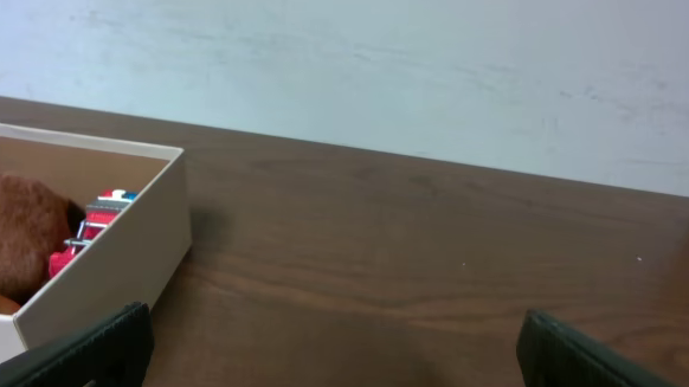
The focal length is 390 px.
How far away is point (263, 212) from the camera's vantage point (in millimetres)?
428

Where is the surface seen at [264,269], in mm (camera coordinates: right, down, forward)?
(-74, 70, 351)

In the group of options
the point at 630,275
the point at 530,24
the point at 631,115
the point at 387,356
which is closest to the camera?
the point at 387,356

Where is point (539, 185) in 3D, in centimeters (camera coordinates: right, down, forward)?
(29.0, -1.2, 58.3)

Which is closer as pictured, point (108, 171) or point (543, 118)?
point (108, 171)

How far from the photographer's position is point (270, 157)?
21.44 inches

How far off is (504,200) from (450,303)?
9.31 inches

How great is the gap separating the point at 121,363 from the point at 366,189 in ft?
1.42

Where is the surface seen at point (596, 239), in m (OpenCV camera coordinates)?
(0.304, 0.056, 0.473)

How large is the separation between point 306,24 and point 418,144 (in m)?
0.24

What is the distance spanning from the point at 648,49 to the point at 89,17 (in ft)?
2.53

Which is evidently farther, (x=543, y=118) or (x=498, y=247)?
(x=543, y=118)

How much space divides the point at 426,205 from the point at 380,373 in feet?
0.84

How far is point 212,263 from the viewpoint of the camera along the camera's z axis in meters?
0.35

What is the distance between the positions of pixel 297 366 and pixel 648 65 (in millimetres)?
586

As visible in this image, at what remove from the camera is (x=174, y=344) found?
270 mm

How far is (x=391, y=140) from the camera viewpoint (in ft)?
1.98

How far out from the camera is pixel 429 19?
514mm

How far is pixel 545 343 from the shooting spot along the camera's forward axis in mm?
83

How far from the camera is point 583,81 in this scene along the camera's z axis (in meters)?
0.54

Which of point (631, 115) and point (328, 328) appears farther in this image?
point (631, 115)

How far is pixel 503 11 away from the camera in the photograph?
0.50 meters

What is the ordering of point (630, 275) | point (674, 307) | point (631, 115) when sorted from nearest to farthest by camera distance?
point (674, 307)
point (630, 275)
point (631, 115)
